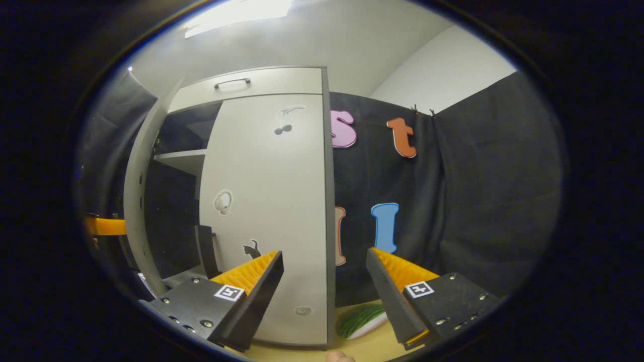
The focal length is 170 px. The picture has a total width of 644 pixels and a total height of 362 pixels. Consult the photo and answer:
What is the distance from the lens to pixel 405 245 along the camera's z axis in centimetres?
71.6

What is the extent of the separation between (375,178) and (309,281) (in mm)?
592

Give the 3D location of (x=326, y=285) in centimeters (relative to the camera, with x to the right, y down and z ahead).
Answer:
(0.6, 22.4, 25.8)

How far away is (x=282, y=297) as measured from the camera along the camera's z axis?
0.785 feet

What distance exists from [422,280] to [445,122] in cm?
111.3

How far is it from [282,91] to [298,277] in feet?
1.528

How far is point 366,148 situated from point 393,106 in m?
0.436

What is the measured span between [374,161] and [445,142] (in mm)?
540

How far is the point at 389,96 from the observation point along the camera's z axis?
1.545 m

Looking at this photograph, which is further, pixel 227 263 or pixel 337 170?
pixel 337 170

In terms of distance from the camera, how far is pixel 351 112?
2.538 ft

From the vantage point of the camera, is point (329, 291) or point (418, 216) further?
point (418, 216)

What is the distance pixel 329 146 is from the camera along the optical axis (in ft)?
1.015

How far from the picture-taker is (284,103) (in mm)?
317

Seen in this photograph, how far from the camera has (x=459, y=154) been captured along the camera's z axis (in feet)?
2.185

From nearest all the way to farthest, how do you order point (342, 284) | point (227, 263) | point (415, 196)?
point (227, 263) < point (342, 284) < point (415, 196)

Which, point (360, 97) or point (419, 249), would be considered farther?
point (360, 97)

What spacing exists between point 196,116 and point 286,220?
1.514 ft

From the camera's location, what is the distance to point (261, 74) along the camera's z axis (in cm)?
34.0

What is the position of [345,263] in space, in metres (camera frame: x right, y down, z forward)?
(0.105, 0.418, 0.672)

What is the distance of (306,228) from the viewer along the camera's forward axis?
0.898 ft

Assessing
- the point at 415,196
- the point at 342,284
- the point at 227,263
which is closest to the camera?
the point at 227,263

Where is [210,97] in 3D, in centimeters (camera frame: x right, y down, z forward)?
(-31.5, -27.7, 30.4)
